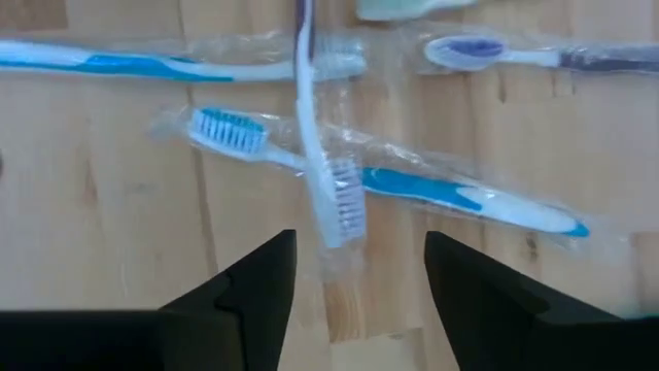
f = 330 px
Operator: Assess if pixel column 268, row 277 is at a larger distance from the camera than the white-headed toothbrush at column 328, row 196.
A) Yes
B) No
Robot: B
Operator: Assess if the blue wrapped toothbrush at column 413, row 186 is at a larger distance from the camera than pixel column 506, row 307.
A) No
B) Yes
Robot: B
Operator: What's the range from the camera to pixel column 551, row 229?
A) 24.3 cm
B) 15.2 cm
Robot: B
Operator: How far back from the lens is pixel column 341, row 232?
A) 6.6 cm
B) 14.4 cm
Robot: B
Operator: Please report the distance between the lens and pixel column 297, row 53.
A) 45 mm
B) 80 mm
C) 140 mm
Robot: C
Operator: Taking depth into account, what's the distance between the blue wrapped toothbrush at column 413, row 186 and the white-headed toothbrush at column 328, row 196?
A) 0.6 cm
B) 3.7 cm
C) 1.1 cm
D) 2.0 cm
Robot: B
